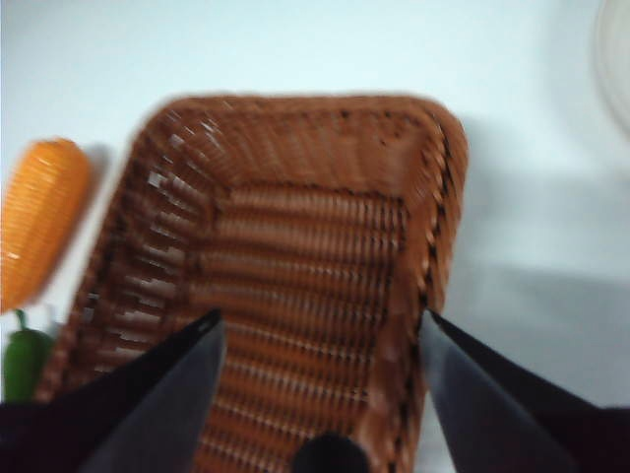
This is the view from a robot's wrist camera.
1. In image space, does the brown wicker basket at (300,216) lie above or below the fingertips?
above
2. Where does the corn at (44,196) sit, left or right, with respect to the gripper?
left
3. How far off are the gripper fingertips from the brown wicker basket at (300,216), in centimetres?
15.9
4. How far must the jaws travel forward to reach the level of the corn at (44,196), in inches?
8.0
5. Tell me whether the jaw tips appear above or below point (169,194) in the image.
below
